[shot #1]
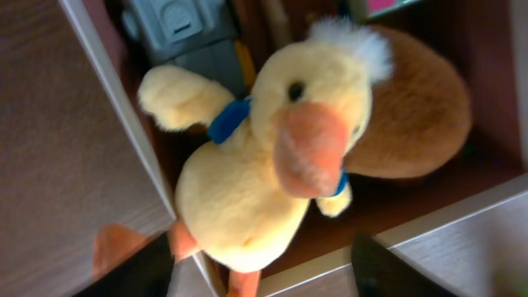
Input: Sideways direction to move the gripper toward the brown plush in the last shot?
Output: right
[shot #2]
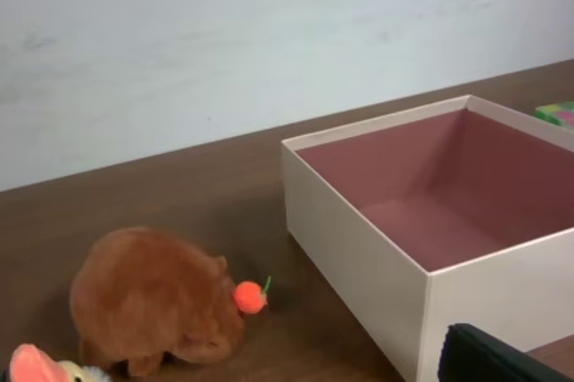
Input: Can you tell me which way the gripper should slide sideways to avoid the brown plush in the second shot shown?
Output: right
